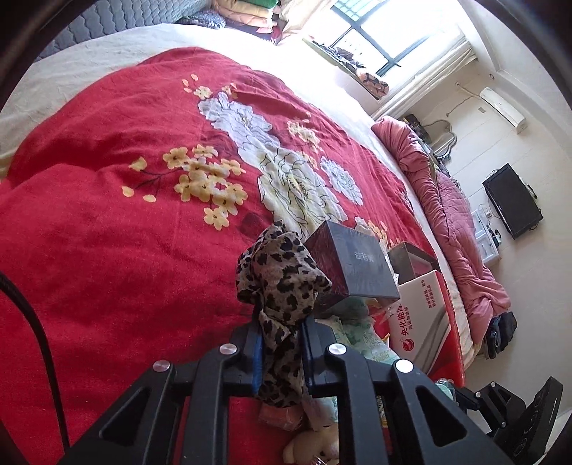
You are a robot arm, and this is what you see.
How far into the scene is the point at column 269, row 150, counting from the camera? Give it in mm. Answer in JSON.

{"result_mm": 300}

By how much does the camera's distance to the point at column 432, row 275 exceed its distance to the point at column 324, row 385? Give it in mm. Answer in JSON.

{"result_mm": 164}

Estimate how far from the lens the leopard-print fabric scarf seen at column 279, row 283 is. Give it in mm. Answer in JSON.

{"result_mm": 97}

